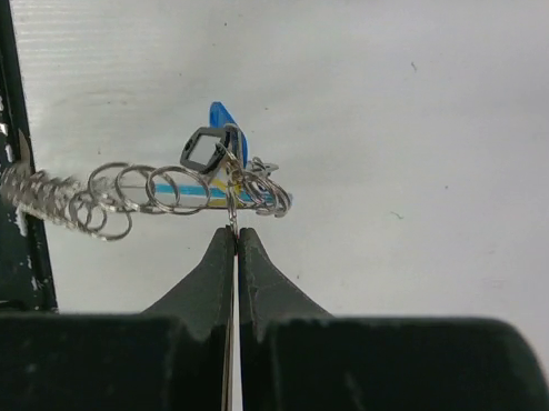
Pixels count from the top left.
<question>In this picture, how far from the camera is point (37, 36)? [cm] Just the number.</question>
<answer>26.4</answer>
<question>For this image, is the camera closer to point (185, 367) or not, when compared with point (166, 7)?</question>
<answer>Yes.</answer>
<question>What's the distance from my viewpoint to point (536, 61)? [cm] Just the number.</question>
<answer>41.9</answer>
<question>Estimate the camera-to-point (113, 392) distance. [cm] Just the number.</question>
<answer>3.1</answer>
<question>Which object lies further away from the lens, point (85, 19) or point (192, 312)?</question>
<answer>point (85, 19)</answer>
